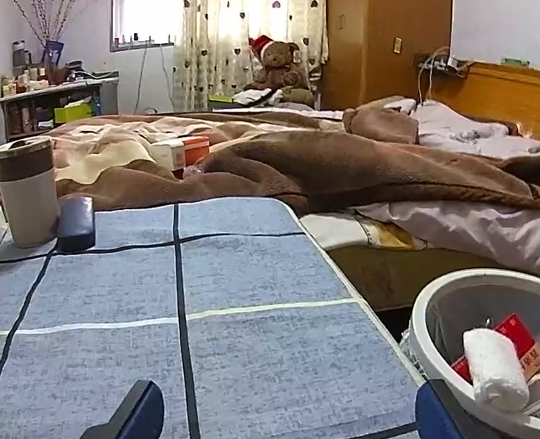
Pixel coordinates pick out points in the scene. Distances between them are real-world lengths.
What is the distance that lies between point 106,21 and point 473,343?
9.642 ft

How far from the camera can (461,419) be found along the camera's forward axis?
8.3 cm

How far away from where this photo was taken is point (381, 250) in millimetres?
782

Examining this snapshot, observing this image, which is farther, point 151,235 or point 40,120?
point 40,120

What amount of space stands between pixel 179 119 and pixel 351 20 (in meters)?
1.228

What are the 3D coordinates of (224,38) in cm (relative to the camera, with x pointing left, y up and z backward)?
(31.3, 124.5, -260.6)

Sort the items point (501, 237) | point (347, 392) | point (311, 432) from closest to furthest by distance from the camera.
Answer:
point (311, 432) < point (347, 392) < point (501, 237)

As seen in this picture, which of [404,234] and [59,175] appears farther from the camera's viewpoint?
[59,175]

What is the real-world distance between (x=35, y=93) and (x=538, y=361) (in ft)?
8.828

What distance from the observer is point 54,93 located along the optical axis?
7.596 ft

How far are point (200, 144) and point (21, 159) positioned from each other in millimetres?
601

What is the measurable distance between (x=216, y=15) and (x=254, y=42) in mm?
325

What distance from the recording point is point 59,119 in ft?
7.389

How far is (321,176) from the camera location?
2.804 feet

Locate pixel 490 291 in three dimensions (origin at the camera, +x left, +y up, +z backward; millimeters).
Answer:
(-243, -73, -400)

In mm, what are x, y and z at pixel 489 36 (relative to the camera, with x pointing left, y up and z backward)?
(-1084, 974, -1724)

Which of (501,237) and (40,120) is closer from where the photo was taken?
(501,237)

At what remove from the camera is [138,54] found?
8.513 feet

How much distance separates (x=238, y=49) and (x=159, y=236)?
248.4 cm

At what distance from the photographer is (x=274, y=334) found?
0.316 meters

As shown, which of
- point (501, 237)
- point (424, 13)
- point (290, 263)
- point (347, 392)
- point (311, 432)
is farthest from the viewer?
point (424, 13)

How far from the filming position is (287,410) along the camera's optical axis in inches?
9.57

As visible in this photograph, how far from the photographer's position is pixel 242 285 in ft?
1.258
